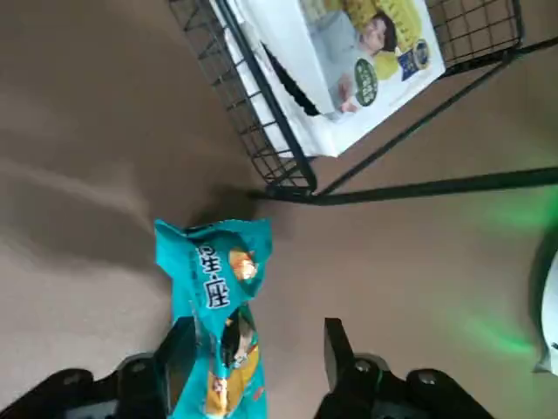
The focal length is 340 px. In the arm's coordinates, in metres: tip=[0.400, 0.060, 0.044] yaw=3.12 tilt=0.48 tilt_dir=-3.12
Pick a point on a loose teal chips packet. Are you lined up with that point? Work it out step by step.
Loose teal chips packet: at (218, 306)
Spot straight below the gripper: (234, 303)
Error right in the image ≈ -0.027 m
Error up in the image ≈ 0.023 m
Image right, in the arm's axes = (cos(yaw), sin(yaw)) = (cos(3.12), sin(3.12)) = (-1.000, 0.022)
Image up, in the arm's axes = (-sin(yaw), cos(yaw)) = (-0.022, -1.000)
Move = error right × image right + error up × image up = -0.027 × (-1.000, 0.022) + 0.023 × (-0.022, -1.000) = (0.026, -0.024) m
Goal = tip + move = (0.400, 0.060) + (0.026, -0.024) = (0.426, 0.036) m
Distance to move = √(0.026² + (-0.024)²) = 0.035 m
Lined up (within 0.02 m)? 0.035 ≥ 0.02, so no
